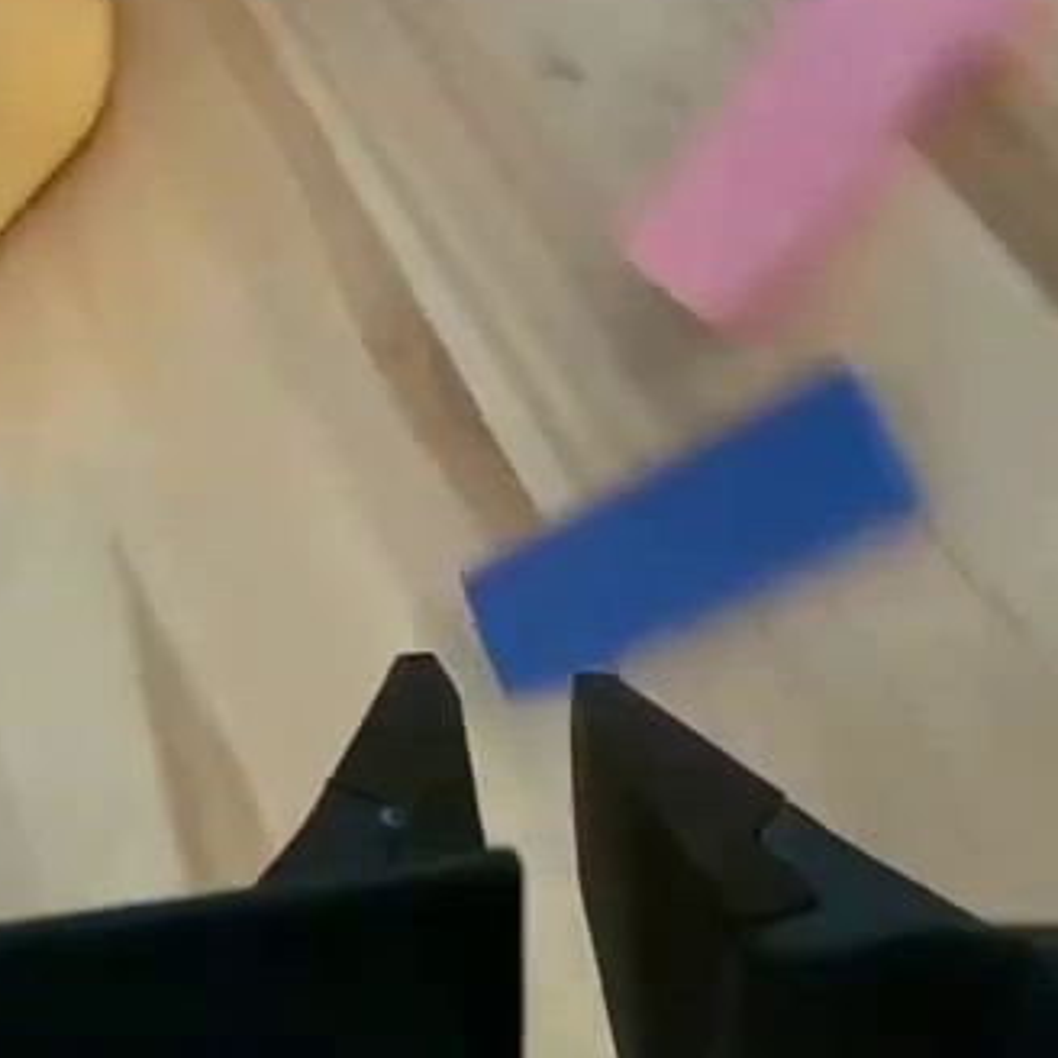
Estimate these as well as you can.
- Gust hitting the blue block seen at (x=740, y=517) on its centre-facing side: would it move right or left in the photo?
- Right
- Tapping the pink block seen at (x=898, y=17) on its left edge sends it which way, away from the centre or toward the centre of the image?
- Away from the centre
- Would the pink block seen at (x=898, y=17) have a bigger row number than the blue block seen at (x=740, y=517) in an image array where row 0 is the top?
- No
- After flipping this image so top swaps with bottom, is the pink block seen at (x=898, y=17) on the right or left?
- Right
